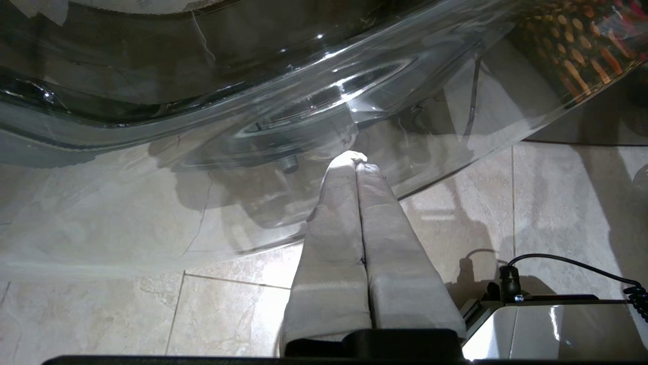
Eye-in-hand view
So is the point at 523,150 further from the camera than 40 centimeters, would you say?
yes

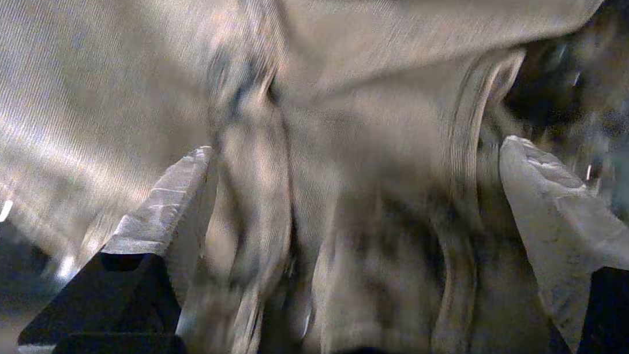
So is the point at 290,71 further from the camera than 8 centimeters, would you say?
yes

